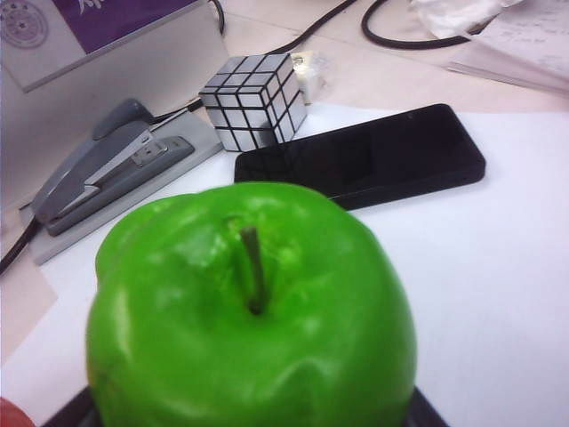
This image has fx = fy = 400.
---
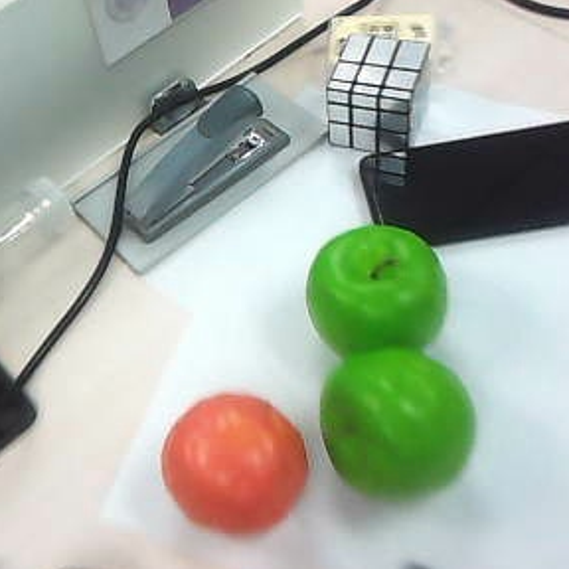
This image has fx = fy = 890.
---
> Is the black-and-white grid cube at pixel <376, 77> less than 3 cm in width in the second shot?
no
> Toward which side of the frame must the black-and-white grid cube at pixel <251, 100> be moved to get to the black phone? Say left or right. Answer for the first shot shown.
right
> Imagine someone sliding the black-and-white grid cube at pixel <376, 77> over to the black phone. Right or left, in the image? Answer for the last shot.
right
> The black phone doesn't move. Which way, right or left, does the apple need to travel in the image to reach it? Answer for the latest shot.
right
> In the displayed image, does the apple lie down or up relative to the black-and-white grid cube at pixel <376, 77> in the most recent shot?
down
